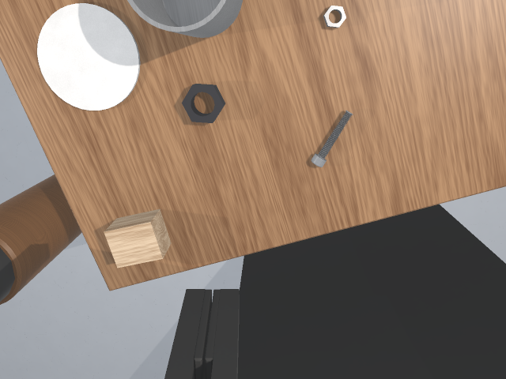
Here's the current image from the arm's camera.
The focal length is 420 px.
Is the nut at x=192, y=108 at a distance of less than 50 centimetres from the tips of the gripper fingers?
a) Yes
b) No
a)

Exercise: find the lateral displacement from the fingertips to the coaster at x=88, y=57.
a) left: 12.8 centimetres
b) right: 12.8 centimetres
a)

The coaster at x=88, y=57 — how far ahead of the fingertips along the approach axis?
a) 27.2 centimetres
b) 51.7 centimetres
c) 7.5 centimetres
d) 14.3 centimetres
a)

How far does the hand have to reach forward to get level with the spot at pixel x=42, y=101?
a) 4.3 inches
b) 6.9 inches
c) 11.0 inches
c)

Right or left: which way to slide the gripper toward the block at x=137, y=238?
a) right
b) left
b)

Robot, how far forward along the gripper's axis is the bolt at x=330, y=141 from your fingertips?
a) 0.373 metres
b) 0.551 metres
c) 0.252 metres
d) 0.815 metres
c)

